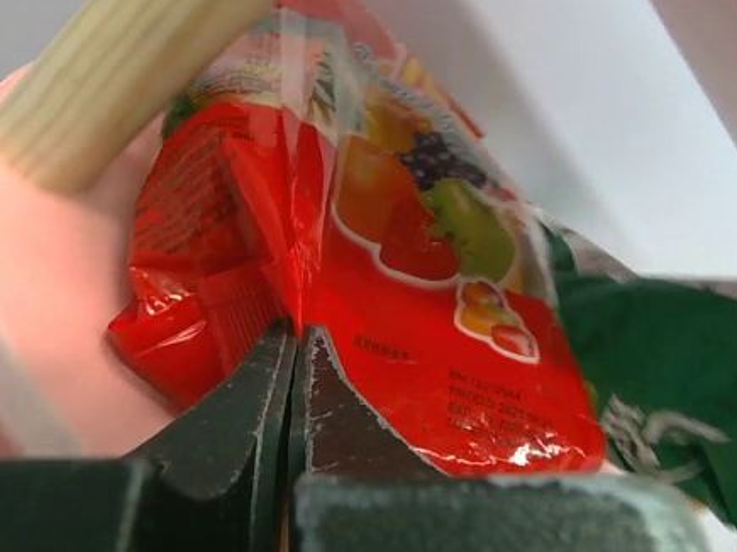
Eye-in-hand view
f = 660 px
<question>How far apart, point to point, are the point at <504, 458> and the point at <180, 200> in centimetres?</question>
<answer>9.9 cm</answer>
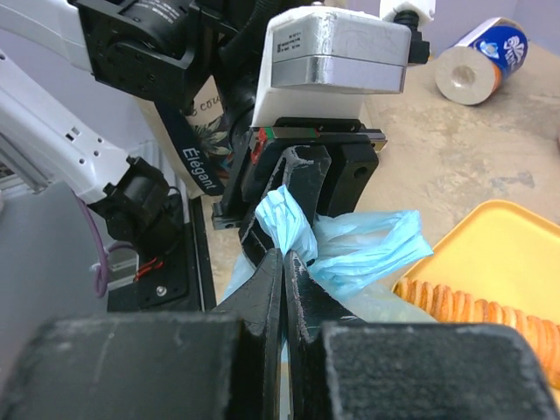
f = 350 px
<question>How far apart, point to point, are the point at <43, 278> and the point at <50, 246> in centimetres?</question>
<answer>6.6 cm</answer>
